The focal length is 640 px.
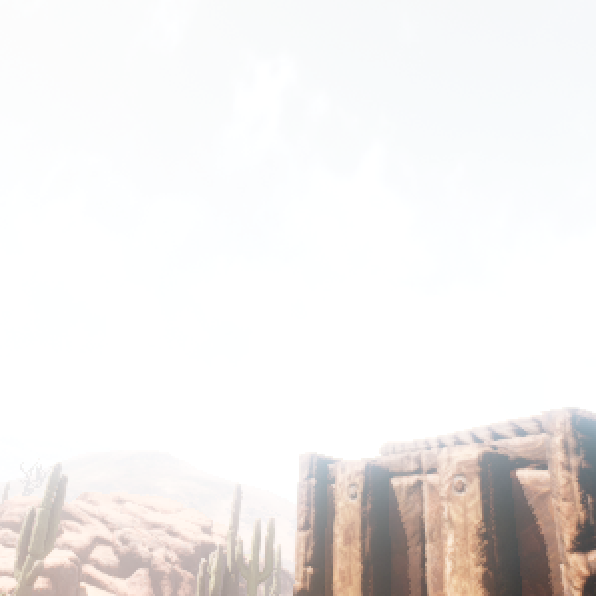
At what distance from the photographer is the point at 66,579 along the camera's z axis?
21.5m

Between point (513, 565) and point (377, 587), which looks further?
point (377, 587)

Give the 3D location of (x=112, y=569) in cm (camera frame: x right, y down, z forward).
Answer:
(-799, 1136, 2646)

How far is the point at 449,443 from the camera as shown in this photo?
4.07 feet

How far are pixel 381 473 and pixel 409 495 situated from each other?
0.07 m

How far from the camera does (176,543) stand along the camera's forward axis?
1107 inches

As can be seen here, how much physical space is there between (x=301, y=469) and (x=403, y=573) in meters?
0.33

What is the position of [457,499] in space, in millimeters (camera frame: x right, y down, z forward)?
(232, 312, 1093)

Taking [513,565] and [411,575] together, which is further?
[411,575]

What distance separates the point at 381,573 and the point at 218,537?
32.9 meters

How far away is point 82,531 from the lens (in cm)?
2777

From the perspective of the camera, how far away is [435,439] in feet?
4.15

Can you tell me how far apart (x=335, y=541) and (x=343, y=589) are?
9cm

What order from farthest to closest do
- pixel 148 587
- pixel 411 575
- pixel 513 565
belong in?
1. pixel 148 587
2. pixel 411 575
3. pixel 513 565

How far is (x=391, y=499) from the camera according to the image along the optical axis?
1.28 metres

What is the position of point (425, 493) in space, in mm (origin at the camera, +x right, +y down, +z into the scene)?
(206, 342, 1219)

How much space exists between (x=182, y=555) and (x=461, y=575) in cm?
2913

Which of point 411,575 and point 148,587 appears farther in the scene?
point 148,587

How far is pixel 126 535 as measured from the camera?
2791cm

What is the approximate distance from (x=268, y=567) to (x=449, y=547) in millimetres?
17496

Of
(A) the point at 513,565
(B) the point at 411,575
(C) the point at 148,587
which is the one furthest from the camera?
(C) the point at 148,587

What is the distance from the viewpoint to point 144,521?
29324mm

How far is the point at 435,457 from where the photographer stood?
48.1 inches
